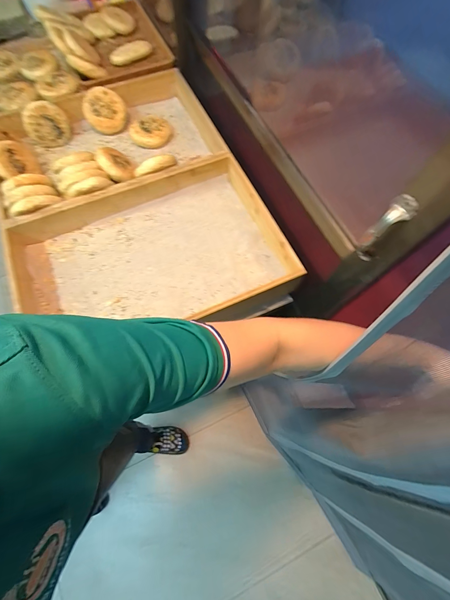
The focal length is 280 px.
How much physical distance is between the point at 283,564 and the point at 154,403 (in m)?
1.396

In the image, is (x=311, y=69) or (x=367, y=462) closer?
(x=367, y=462)

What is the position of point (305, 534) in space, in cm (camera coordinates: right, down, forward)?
(33.9, 98.9, 117.4)

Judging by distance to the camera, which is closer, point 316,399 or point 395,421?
point 395,421

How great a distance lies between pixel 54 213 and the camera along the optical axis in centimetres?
71.2

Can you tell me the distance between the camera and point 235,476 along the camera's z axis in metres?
1.282

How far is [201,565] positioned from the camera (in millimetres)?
1176

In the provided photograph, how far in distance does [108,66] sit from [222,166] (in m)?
0.649

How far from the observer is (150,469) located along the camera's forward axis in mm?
1296

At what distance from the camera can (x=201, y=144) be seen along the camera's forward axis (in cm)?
92.2

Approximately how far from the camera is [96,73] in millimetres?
893

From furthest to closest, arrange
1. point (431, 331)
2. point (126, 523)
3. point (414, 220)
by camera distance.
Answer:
1. point (126, 523)
2. point (414, 220)
3. point (431, 331)

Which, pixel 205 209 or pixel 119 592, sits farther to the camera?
pixel 119 592

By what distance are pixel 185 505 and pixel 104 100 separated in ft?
5.319

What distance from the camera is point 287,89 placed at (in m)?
0.964

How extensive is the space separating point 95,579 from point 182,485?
1.510 ft

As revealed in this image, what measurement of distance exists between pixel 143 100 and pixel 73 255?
0.622 m

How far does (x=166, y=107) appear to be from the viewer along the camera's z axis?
3.285 feet

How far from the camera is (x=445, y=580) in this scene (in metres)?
0.528

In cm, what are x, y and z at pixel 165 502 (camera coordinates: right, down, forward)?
(-26.8, 91.6, 125.5)

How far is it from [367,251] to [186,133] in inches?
30.79

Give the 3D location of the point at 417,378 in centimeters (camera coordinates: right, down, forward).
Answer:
(25.6, 10.5, 36.9)

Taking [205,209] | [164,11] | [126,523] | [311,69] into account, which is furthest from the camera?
[126,523]
